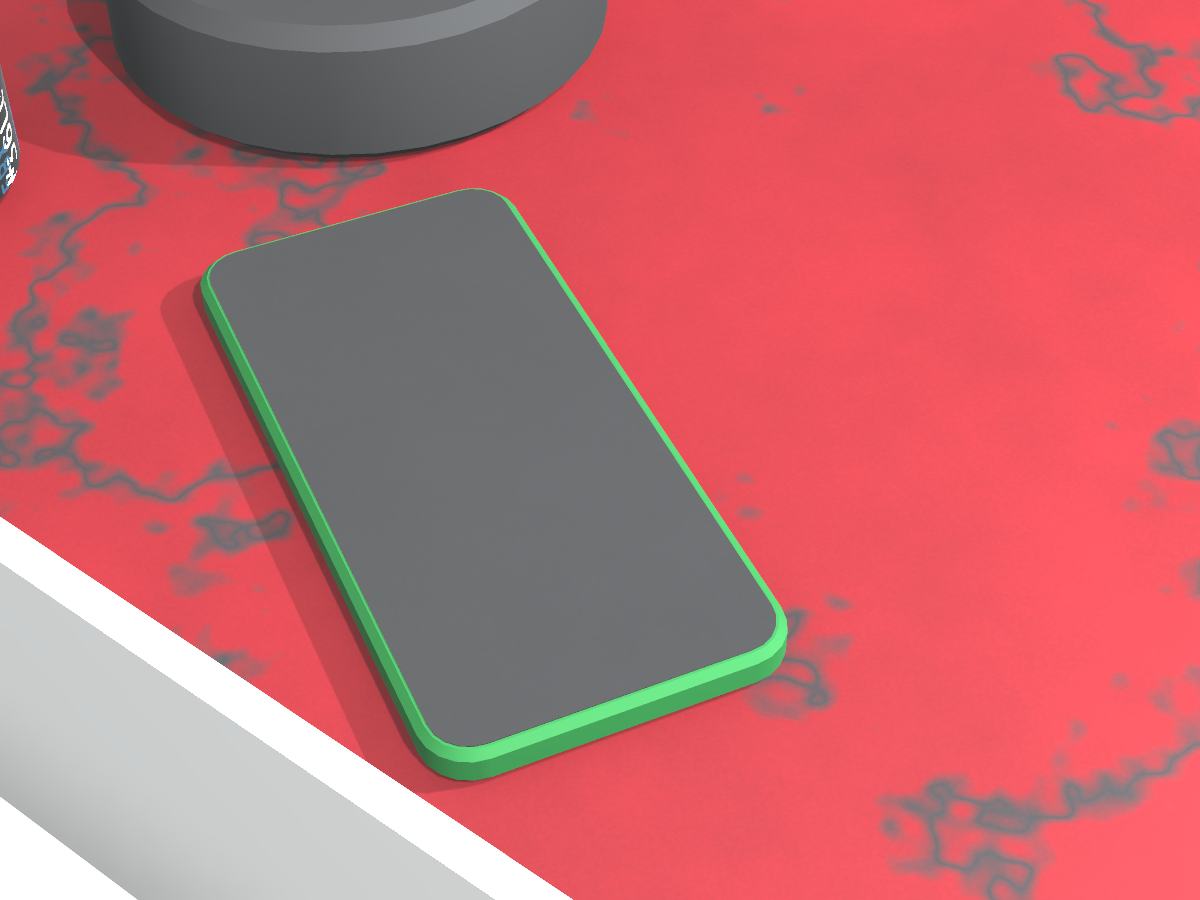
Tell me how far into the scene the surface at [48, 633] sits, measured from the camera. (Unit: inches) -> 12.2 inches
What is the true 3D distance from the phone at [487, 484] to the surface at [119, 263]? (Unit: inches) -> 4.3 inches
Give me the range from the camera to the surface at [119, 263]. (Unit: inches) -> 18.4 inches
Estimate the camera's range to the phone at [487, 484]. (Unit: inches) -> 16.1 inches
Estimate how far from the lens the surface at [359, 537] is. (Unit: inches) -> 15.8 inches
